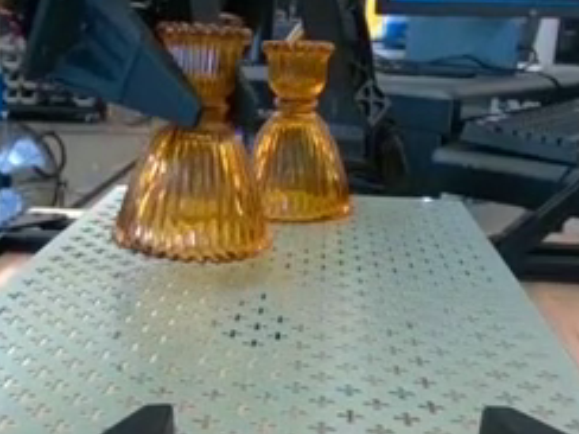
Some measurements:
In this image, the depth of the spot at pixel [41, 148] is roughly 251.9 centimetres.
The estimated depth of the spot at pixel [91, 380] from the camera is 22.4 centimetres.
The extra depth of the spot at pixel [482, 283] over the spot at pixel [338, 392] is 9.7 centimetres.
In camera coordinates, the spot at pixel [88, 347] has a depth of 24.5 centimetres.
